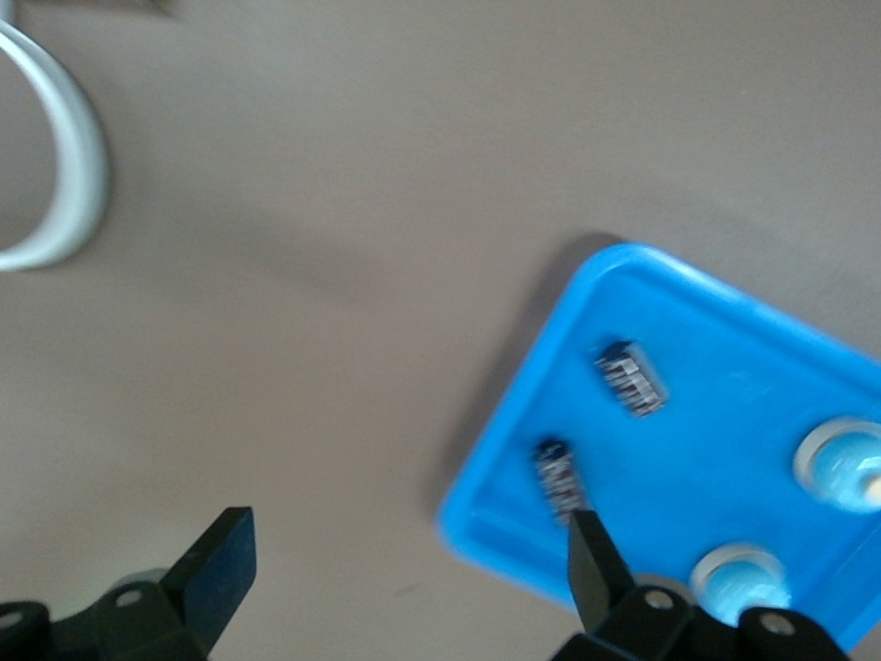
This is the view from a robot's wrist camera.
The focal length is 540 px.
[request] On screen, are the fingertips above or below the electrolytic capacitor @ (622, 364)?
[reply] Below
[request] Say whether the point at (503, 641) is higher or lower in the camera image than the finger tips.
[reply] Lower
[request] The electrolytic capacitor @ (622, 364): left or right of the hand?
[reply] Right
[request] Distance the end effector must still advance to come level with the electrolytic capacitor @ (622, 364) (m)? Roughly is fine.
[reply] 0.19 m
